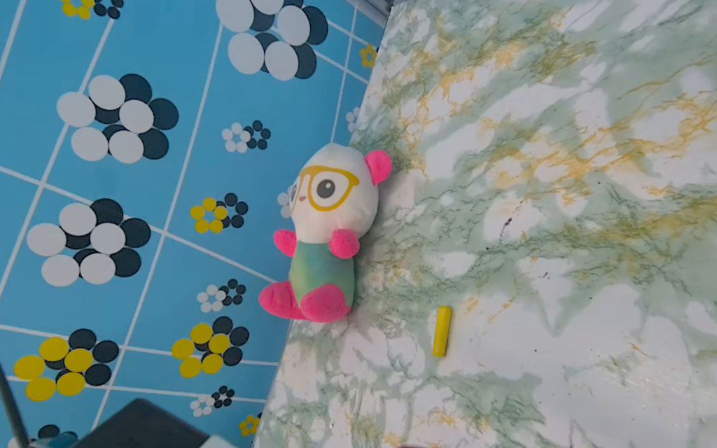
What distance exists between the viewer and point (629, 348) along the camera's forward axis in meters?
0.27

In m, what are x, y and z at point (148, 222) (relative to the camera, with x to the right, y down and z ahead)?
(-0.256, 0.001, 0.621)

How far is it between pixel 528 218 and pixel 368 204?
197 mm

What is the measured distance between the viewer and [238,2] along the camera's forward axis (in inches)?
25.28

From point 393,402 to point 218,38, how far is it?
47.6cm

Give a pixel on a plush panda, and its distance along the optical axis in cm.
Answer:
(325,235), 51.1 cm

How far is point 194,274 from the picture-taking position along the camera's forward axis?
0.65 m

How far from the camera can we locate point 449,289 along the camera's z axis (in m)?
0.41

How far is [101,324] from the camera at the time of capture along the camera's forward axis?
0.61 metres

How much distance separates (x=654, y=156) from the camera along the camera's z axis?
11.45 inches

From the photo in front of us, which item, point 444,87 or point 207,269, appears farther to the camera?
point 207,269

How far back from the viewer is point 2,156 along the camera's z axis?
21.53 inches

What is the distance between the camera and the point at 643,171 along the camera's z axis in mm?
294

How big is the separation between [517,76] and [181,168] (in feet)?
1.40

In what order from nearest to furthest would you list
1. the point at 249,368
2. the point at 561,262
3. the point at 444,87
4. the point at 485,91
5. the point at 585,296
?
the point at 585,296
the point at 561,262
the point at 485,91
the point at 444,87
the point at 249,368

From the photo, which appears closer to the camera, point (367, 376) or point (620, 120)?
point (620, 120)

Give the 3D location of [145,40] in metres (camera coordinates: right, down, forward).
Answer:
(-0.242, -0.197, 0.599)

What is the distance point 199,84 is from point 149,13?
0.278 ft
